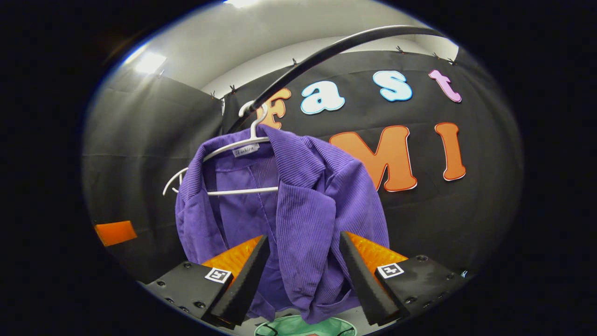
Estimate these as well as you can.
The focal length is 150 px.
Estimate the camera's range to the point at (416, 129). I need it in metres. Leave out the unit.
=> 0.496
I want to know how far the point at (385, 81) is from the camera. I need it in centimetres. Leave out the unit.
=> 54.5
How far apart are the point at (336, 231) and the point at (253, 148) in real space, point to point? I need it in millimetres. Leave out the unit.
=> 220
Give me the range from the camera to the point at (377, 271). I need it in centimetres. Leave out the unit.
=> 6.5
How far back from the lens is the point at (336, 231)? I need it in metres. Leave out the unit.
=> 0.214
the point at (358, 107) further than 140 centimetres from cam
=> No
